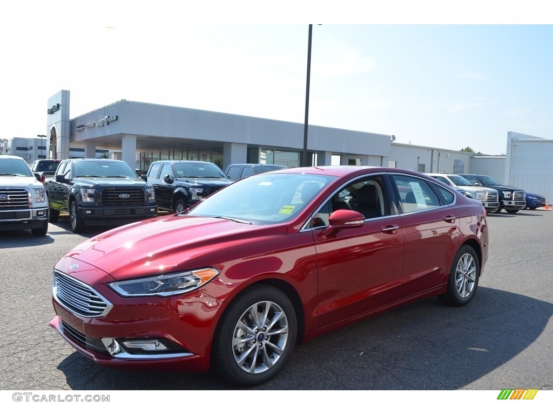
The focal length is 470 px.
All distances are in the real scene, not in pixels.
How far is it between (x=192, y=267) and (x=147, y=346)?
604 mm

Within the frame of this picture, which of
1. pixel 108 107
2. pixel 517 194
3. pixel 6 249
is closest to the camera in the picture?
pixel 6 249

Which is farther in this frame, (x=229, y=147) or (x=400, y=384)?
(x=229, y=147)

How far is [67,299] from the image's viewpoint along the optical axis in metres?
3.57

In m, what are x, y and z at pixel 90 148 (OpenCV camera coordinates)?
(-16.72, -5.27, 42.22)

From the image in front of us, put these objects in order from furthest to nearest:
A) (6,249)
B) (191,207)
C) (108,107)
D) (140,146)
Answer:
(140,146) > (108,107) > (6,249) > (191,207)

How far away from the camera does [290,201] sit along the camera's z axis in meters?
4.34

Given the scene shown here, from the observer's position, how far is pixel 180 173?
574 inches

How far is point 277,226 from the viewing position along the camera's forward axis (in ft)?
12.6

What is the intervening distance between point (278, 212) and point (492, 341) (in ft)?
8.08

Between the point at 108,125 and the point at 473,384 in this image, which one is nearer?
the point at 473,384

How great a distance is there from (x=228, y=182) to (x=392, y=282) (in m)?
10.3

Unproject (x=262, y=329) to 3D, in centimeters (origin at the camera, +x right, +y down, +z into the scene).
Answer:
(-10, 92, 351)

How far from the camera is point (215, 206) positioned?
485 cm

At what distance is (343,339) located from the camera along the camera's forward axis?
178 inches

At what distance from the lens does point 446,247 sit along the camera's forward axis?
5.34m

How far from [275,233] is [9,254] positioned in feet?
21.8

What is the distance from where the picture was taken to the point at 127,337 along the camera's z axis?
10.3ft

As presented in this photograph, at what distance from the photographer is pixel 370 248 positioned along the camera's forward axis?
4371 mm

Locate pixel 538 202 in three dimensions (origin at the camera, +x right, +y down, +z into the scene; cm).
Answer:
(1384, -24, 2480)

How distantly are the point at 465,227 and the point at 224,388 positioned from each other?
12.0ft

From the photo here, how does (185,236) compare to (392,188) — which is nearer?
(185,236)

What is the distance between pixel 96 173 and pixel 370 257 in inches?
398
